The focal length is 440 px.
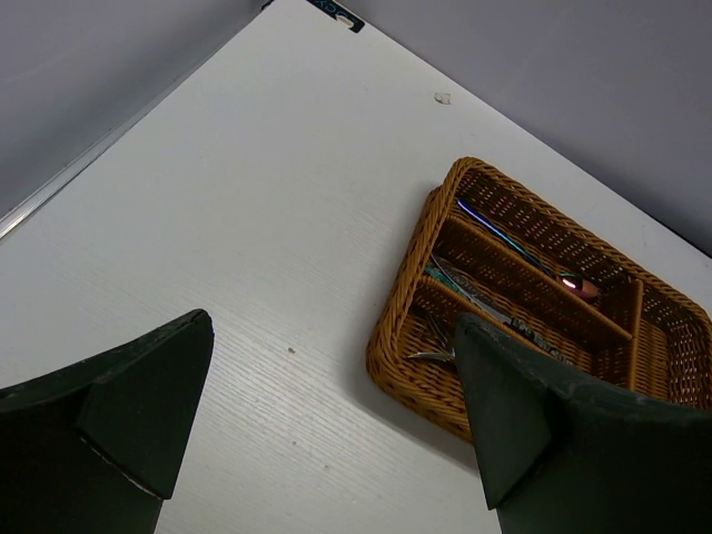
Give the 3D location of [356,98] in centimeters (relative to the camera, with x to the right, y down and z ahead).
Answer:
(1.2, -22.4, 56.5)

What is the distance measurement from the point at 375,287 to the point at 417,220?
0.109 m

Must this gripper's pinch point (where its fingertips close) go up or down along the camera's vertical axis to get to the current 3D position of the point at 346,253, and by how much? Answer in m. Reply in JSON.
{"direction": "up", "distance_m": 0.036}

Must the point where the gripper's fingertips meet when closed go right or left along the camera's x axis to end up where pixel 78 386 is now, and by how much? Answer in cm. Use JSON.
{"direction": "left", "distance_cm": 4.5}

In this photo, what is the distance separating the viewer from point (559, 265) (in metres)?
0.561

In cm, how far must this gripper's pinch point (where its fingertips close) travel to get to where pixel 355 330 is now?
28.6

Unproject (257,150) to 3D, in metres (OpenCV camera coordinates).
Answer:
(-0.099, -0.132, 0.479)

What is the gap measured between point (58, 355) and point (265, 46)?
427mm

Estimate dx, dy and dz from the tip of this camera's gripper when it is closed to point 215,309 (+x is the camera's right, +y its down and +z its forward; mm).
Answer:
(-114, 18, 243)

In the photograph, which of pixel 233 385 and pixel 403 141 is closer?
pixel 233 385

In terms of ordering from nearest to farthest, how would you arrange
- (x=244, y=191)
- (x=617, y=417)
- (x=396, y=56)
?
(x=617, y=417)
(x=244, y=191)
(x=396, y=56)

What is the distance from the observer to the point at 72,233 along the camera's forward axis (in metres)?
0.378

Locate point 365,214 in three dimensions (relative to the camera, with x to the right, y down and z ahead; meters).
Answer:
(0.020, -0.064, 0.494)

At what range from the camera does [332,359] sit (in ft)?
1.349

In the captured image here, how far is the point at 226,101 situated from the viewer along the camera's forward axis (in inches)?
19.36

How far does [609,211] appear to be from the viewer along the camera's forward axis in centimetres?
65.8

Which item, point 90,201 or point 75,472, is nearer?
point 75,472

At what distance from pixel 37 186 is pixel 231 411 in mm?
275

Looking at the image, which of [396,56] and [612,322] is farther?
[396,56]

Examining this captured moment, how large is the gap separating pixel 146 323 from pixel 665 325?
626mm

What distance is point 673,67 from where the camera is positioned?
540 mm

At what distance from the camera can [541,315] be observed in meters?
0.509

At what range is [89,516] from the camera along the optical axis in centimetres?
8.1

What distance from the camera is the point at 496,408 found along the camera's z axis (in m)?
0.107

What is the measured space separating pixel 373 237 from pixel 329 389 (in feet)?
0.574

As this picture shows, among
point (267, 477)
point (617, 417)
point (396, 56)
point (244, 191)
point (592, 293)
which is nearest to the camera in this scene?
point (617, 417)

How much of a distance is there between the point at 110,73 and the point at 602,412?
504 millimetres
